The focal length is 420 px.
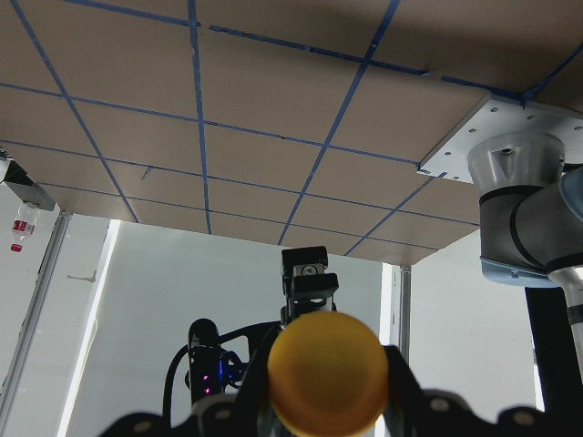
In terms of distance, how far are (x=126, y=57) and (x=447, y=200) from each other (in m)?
0.723

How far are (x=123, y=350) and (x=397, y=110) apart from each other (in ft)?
7.311

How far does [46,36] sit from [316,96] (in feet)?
1.341

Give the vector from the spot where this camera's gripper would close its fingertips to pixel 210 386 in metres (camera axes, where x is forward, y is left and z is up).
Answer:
(0.165, 0.075, -0.071)

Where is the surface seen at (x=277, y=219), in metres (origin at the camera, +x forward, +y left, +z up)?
(1.232, 0.047, -0.004)

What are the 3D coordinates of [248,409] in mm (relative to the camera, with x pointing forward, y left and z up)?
(113, 12, -51)

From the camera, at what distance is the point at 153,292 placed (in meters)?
2.459

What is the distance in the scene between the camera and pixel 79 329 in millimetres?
2377

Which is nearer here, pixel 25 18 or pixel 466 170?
pixel 25 18

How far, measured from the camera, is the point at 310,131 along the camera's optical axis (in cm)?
77.5

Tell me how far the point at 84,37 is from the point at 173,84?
14.0 centimetres

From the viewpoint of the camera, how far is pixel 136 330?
7.901ft

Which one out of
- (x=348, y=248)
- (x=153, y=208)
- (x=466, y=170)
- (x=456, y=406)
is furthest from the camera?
(x=348, y=248)

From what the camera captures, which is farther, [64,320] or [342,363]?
[64,320]

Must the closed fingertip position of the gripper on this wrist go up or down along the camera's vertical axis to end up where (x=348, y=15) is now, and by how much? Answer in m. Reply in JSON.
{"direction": "up", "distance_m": 0.307}

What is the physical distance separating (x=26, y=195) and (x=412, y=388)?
4.797ft

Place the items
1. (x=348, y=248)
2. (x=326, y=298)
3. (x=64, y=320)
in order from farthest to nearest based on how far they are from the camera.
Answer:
(x=64, y=320)
(x=348, y=248)
(x=326, y=298)

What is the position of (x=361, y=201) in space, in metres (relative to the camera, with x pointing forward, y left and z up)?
(1.038, -0.166, 0.042)

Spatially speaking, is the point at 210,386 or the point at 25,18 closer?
the point at 210,386

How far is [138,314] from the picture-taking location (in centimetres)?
242.6

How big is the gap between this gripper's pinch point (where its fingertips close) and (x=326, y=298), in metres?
0.112

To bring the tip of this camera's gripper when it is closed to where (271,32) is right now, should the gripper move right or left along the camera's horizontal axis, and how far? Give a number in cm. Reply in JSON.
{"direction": "left", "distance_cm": 4.0}

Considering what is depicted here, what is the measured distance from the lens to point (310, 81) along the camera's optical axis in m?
0.644

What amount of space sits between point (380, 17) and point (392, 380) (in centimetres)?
49.2

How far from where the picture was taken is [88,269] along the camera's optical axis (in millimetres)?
2435

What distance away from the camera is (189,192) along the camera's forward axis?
43.86 inches

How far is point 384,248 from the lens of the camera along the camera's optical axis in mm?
1366
